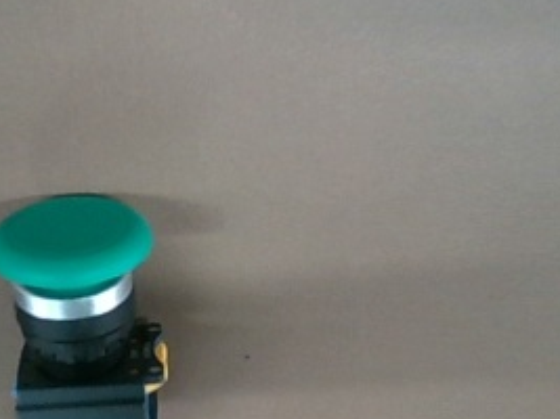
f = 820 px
Q: Pixel [556, 187] — depth?
A: 22.2 centimeters
Q: How far back from the lens is pixel [470, 302]?
A: 23.2 centimeters
Q: Guess how far pixel [80, 42] is from the lens.
A: 18.8 centimeters
Q: How far away from the viewer does pixel [87, 55] sit?
A: 19.0 centimeters
Q: does pixel [124, 411] exceed 34 centimeters in distance from the camera
A: No
Q: Tell me the distance from the viewpoint to pixel [152, 63].
A: 19.3 centimeters
